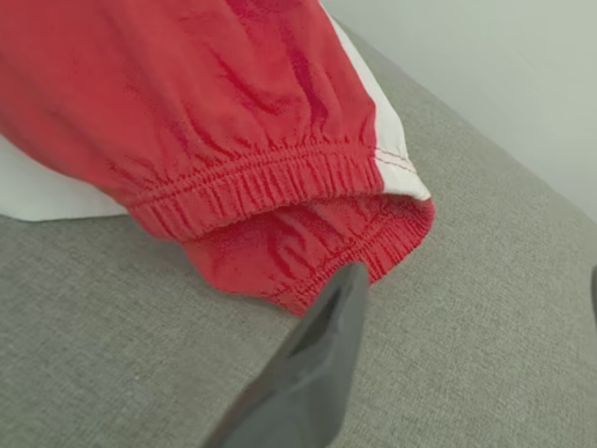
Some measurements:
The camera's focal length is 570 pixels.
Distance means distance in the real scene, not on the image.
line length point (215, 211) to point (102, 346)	53mm
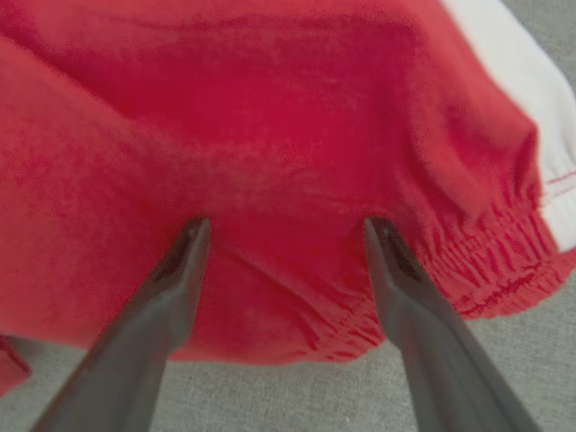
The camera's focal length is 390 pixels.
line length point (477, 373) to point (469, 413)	6mm
